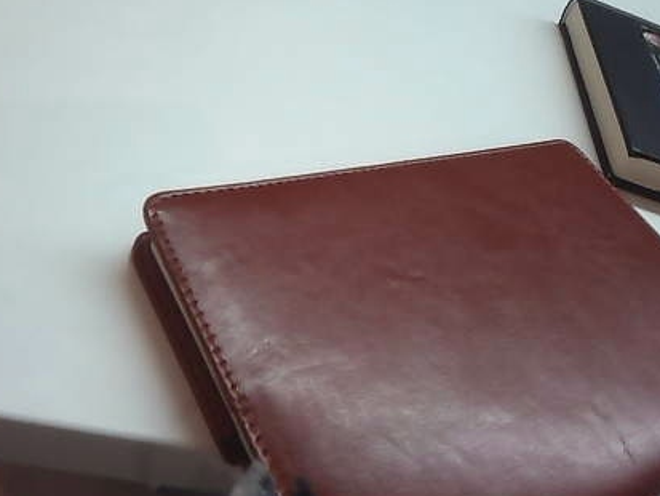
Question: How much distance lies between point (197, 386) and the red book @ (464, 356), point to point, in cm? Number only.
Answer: 8.5

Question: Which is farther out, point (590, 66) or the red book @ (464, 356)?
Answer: point (590, 66)

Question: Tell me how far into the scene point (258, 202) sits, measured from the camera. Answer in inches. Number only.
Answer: 9.8

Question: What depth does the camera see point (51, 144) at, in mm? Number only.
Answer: 266

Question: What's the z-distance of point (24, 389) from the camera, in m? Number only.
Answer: 0.203

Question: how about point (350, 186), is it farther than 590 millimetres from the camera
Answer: nope

